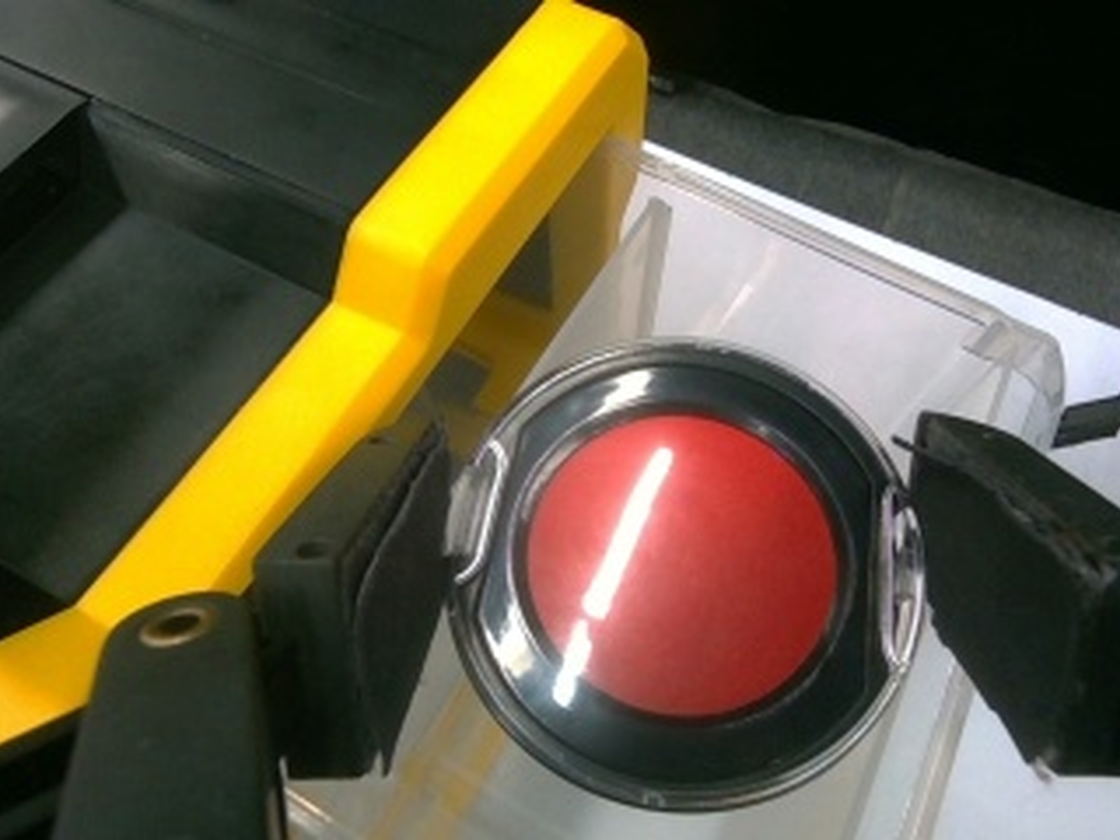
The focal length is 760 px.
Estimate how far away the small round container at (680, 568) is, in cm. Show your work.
Actual size: about 5.0 cm
Edge pixels: (460, 577), (918, 577)
Size in pixels = 918 - 460 = 458 px
Depth = focal length * actual size / size in pixels = 760 * 5.0 / 458 = 8.3 cm
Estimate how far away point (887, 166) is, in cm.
155.0
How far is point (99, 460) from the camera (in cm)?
9.8
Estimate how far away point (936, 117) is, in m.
1.447
